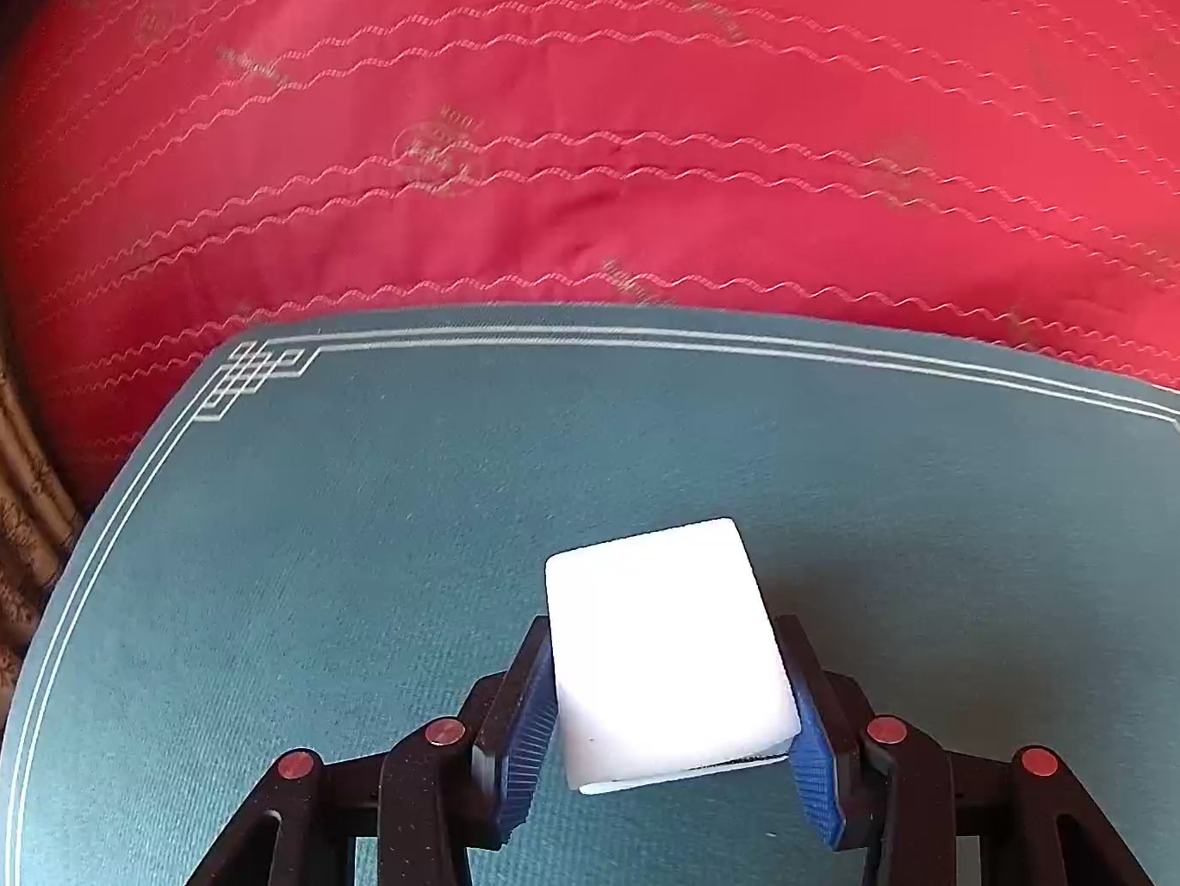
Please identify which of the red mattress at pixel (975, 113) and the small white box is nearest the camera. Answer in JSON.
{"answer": "small white box"}
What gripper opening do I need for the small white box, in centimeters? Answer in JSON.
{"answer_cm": 4.1}
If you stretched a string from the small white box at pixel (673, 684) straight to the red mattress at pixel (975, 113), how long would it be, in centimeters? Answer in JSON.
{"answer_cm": 40.4}
